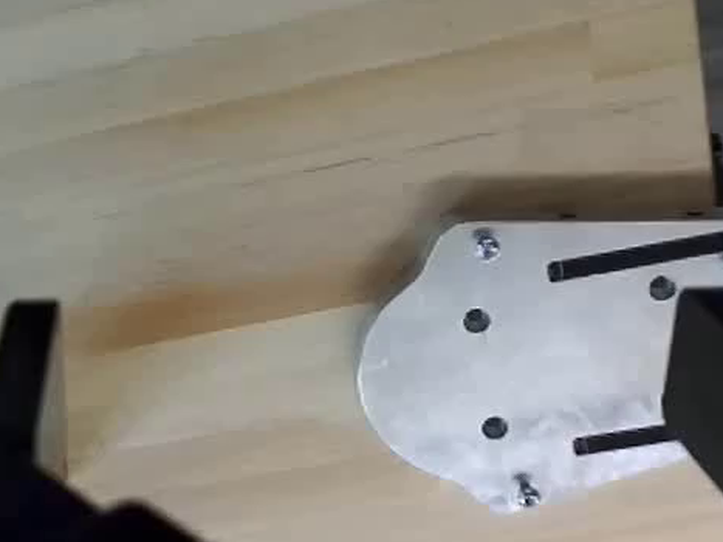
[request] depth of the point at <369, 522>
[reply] Somewhere near 718 millimeters.
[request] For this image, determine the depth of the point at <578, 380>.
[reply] 680 millimeters or so.
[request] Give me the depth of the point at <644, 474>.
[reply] Close to 729 millimeters.
